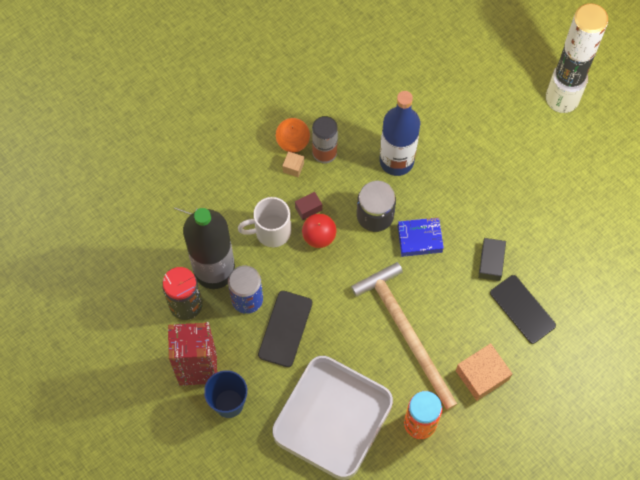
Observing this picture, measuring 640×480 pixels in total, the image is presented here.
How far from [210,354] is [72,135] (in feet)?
2.189

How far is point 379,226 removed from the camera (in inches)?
112.11

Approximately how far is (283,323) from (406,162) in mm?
428

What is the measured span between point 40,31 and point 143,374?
83.6cm

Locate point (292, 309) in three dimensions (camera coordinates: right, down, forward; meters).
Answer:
(-0.057, 0.144, 2.814)

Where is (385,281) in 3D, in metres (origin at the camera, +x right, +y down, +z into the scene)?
(0.136, 0.086, 2.828)

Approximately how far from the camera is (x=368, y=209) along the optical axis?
109.77 inches

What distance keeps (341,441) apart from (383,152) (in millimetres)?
610

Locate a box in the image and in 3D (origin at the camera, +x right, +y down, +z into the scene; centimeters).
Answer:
(192, 353), at (-24.1, 21.5, 257.5)

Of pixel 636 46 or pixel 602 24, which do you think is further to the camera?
pixel 636 46

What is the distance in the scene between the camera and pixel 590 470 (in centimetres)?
270.5

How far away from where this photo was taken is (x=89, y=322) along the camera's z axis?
110.76 inches

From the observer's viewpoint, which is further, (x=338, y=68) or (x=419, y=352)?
(x=338, y=68)

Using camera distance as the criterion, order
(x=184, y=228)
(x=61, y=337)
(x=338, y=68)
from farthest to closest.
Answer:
(x=338, y=68), (x=61, y=337), (x=184, y=228)

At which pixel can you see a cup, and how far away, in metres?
(226, 393), 2.756 metres

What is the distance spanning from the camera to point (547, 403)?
9.032ft

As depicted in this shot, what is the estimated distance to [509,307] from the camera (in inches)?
110.85

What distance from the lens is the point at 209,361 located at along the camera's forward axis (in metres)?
2.608

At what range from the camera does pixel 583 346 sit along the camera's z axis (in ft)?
9.169
